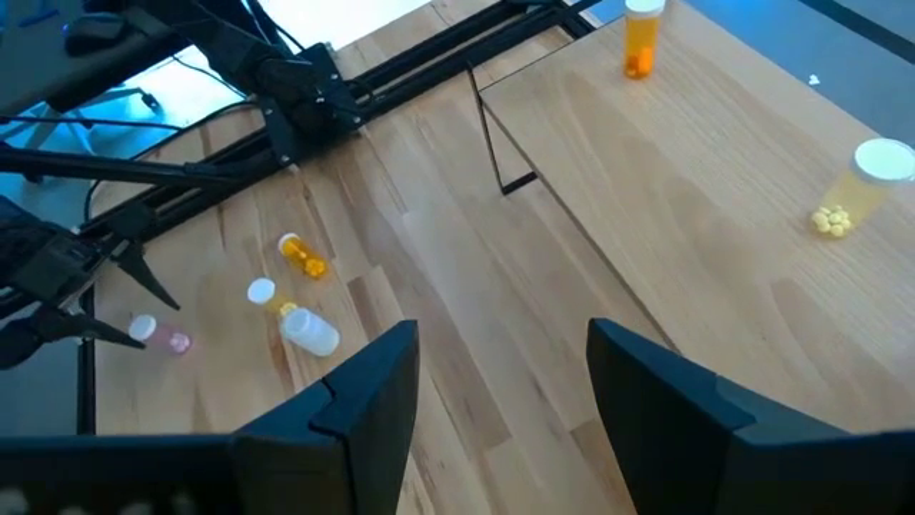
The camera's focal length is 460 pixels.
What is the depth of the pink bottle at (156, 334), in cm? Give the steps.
Actual size ≈ 6.7 cm
Edges: (131, 322), (188, 350)
Apparent size = √((188 - 131)² + (350 - 322)²) = 64 px
Distance from the camera = focal length · actual size / apparent size = 460 · 6.7 / 64 = 48.2 cm
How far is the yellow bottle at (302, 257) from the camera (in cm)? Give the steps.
Actual size ≈ 6.8 cm
Edges: (280, 238), (324, 275)
Apparent size = √((324 - 280)² + (275 - 238)²) = 57 px
Distance from the camera = focal length · actual size / apparent size = 460 · 6.8 / 57 = 54.9 cm
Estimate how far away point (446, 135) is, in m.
0.599
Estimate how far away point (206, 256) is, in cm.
59.0
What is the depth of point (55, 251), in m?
0.394
